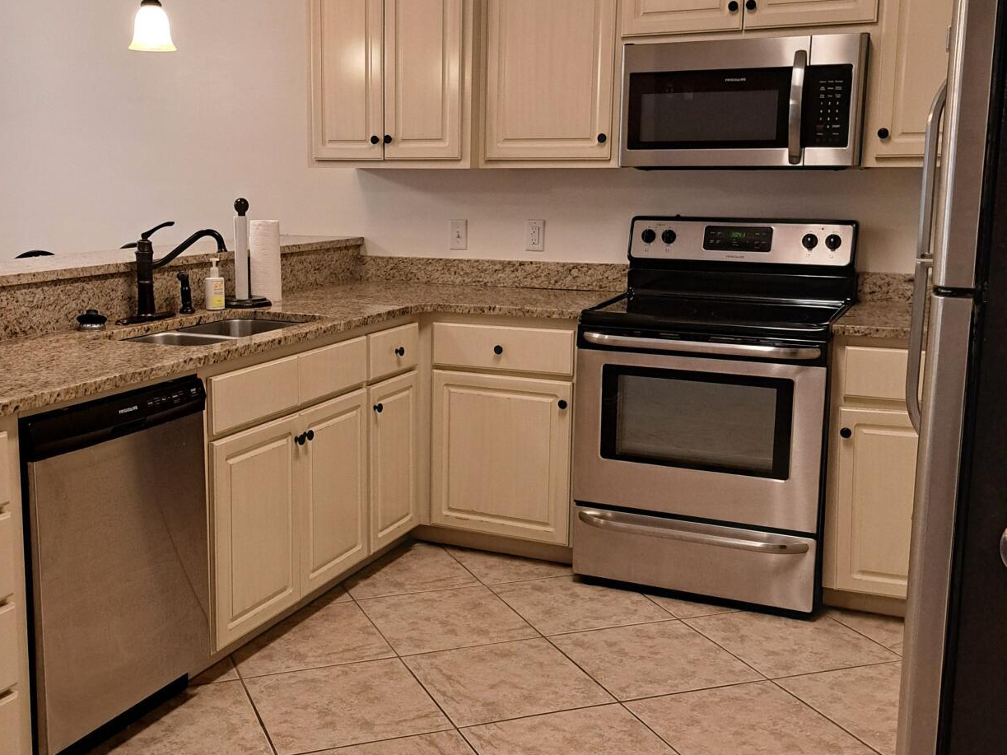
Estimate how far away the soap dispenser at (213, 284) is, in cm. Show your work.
Opposite edges: (213, 258), (215, 311)
True size ≈ 17.7 cm
Size in the image = √((215 − 213)² + (311 − 258)²) = 53 px
Focal length ≈ 1140 px
Depth = focal length × true size ÷ size in the image = 1140 × 17.7 ÷ 53 = 380.7 cm
